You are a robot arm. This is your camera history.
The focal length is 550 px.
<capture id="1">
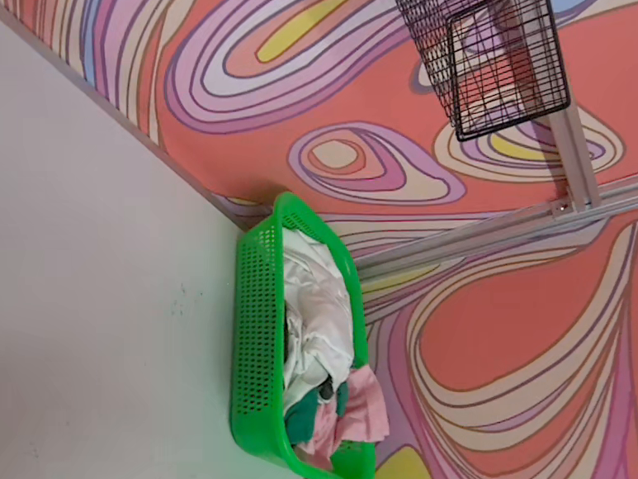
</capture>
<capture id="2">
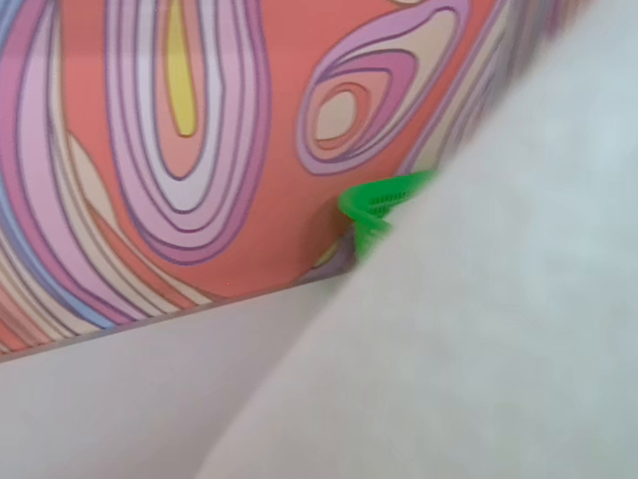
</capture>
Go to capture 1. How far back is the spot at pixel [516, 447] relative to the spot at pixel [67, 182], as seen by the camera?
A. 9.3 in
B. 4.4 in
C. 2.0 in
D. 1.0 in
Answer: A
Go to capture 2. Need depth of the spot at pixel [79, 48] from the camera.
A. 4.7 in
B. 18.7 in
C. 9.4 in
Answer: B
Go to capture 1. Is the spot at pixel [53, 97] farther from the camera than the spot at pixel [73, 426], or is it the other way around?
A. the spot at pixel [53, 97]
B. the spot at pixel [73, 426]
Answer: A
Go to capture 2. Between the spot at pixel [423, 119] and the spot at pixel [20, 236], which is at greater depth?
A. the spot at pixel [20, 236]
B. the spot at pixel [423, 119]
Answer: B
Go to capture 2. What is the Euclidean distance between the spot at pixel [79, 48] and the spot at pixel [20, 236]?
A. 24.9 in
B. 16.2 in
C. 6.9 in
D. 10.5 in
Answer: C
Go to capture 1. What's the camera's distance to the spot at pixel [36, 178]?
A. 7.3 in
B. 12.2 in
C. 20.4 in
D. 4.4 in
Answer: C
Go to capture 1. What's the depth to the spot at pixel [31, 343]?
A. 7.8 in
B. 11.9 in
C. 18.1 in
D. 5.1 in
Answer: C
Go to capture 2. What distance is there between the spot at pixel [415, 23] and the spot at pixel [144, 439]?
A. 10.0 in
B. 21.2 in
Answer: B
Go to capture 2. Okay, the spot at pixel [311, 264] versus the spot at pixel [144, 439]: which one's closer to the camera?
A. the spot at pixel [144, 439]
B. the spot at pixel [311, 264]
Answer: A
